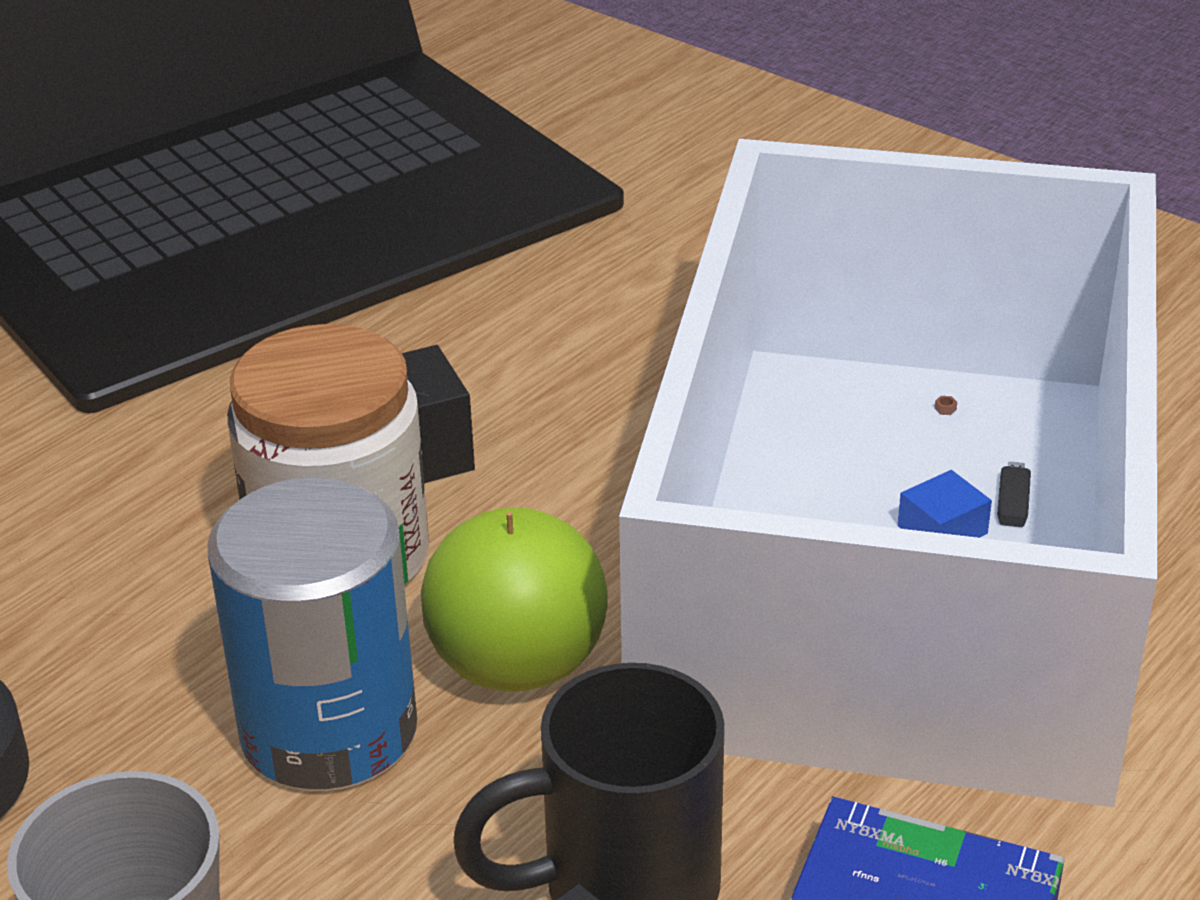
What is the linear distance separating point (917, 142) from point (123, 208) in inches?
18.59

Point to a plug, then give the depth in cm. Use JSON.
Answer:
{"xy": [1014, 494], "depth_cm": 98.4}

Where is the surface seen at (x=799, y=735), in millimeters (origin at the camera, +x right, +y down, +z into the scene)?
(81, 116, 852)

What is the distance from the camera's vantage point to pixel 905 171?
3.327ft

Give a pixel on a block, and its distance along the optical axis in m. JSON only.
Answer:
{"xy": [945, 507], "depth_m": 0.957}

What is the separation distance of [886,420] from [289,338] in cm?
30.4

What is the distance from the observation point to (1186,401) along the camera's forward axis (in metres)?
1.058

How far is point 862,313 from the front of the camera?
3.502 feet

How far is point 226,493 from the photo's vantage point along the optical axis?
1.012m

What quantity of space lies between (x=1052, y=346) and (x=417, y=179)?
1.274 feet

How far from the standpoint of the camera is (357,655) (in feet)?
2.668

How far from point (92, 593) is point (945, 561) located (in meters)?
0.399

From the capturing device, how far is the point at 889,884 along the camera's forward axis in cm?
77.4

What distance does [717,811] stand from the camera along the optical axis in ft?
2.536

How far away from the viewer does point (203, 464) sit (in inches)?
40.58

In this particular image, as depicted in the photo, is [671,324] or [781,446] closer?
[781,446]

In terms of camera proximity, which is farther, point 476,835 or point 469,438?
point 469,438

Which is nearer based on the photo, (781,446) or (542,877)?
(542,877)

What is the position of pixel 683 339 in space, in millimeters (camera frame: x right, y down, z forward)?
(36, -47, 897)
